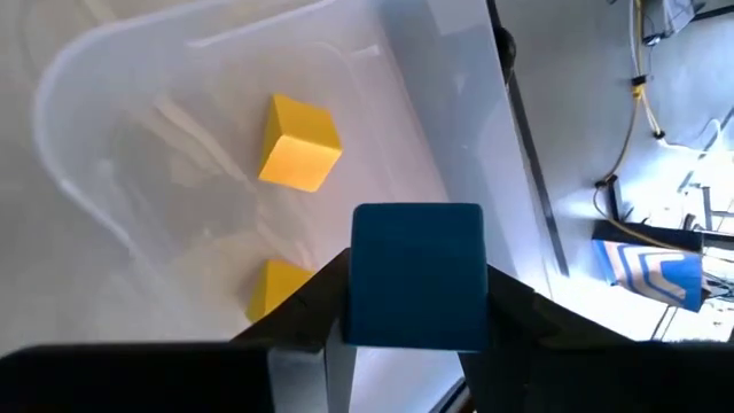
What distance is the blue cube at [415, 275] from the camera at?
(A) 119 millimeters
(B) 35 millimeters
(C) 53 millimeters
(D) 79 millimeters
D
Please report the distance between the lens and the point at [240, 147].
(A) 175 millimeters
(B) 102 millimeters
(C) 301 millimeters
A
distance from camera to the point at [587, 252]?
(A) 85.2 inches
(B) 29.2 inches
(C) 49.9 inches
A
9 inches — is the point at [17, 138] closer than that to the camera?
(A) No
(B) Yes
B
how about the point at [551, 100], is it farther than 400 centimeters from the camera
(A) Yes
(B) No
B
